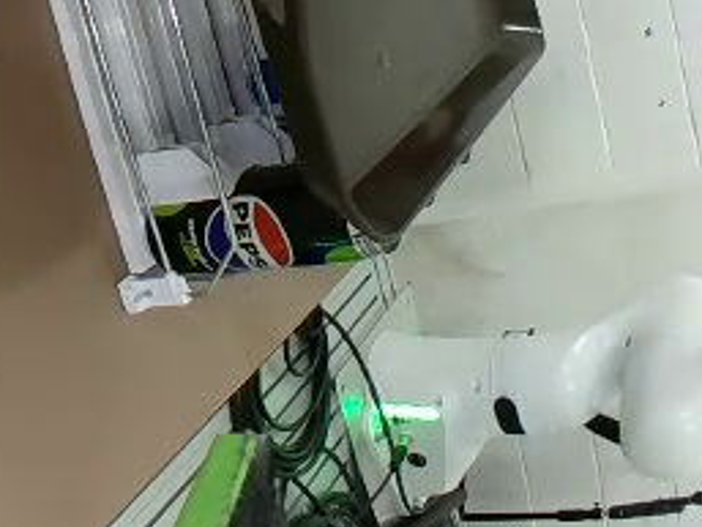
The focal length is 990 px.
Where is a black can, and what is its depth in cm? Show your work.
Position in the image: (271, 225)
Edge pixels: (260, 167), (268, 265)
Size in pixels = sqrt((268 - 260)^2 + (265 - 167)^2) = 98 px
True size ≈ 5.1 cm
Distance from the camera = focal length * true size / size in pixels = 990 * 5.1 / 98 = 51.5 cm
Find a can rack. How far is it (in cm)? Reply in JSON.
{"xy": [162, 47], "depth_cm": 57.8}
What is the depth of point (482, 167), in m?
2.221
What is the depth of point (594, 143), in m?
2.114
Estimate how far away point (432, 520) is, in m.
1.123
